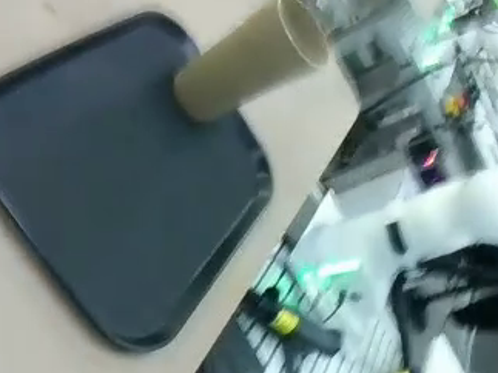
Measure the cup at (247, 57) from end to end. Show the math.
Real size ≈ 16.7 cm
Edges: (176, 94), (316, 22)
Size in pixels = √((316 − 176)² + (94 − 22)²) = 157 px
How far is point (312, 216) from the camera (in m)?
1.02
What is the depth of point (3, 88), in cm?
40.7
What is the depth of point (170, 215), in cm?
53.5
